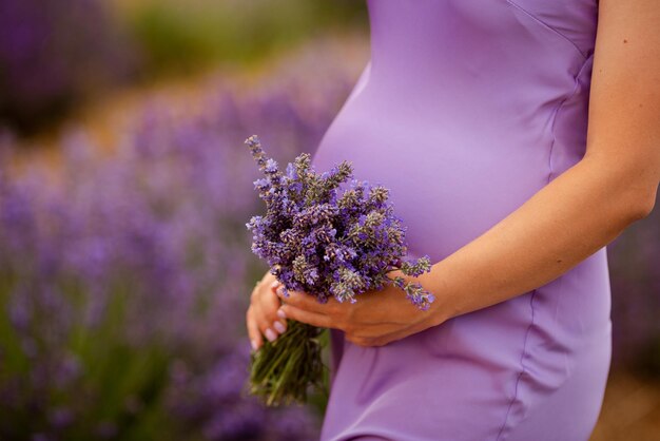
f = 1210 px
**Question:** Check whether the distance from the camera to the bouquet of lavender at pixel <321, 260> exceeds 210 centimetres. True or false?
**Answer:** false

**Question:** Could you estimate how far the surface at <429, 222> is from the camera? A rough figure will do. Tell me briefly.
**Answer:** Depth: 129 centimetres.

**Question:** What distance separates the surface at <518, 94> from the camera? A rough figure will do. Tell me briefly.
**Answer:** Depth: 127 centimetres.

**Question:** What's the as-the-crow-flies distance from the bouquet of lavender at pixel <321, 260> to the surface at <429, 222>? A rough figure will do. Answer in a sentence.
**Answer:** The distance is about 16 centimetres.

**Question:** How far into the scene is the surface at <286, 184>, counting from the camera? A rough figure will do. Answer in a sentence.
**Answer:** It's roughly 119 centimetres from the lens.

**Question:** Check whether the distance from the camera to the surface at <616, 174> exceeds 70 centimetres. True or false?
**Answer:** true

